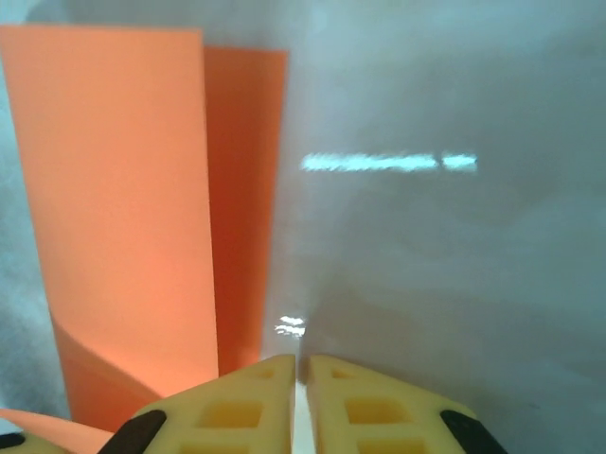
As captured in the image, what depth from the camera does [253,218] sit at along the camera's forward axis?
0.283 feet

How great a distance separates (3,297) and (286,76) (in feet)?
0.568

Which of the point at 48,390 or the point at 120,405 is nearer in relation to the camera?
the point at 120,405

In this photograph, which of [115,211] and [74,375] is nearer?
[115,211]

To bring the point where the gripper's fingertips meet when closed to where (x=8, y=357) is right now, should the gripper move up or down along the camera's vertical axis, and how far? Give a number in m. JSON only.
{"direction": "down", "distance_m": 0.028}

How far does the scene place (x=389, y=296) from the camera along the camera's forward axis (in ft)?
0.246

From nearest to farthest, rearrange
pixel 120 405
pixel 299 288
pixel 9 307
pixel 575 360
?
pixel 575 360
pixel 299 288
pixel 120 405
pixel 9 307

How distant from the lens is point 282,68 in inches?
2.90

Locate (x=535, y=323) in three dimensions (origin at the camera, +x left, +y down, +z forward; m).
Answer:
(-0.040, 0.016, 0.063)

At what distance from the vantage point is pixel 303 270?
0.273ft

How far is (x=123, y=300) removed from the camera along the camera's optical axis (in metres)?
0.119

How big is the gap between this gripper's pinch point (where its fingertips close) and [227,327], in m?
0.024

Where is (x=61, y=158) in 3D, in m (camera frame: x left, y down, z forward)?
(0.075, -0.022, 0.114)

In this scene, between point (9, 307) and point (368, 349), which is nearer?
point (368, 349)

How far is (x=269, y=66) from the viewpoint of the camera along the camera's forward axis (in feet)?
0.246

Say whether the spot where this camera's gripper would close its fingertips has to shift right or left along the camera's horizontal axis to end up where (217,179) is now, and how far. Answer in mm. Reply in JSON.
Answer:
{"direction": "left", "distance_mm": 21}

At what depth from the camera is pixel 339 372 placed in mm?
80

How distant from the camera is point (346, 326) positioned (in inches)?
3.22

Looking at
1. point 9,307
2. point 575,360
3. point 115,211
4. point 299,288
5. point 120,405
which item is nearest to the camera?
point 575,360

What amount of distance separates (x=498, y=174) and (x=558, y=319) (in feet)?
0.086

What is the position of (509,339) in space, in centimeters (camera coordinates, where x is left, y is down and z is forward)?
(-3.7, 1.9, 6.6)

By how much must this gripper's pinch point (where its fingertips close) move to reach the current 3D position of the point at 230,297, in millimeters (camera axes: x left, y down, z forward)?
(19, -18, 2)

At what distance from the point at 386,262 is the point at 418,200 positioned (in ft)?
0.046

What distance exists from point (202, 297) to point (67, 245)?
60 mm

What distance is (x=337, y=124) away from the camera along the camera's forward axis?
2.80 inches

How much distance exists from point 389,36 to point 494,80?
0.019 meters

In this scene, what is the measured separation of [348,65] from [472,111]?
0.023 metres
